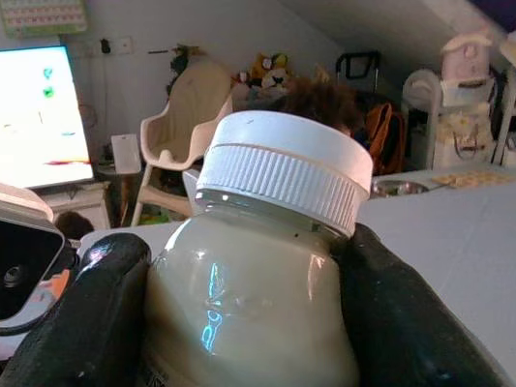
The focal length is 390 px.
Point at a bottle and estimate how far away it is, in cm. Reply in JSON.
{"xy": [248, 377], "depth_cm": 6.6}
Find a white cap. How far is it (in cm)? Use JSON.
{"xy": [288, 162], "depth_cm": 7.4}
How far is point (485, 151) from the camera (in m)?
1.19
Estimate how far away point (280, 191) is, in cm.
7.4
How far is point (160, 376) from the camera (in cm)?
7.5
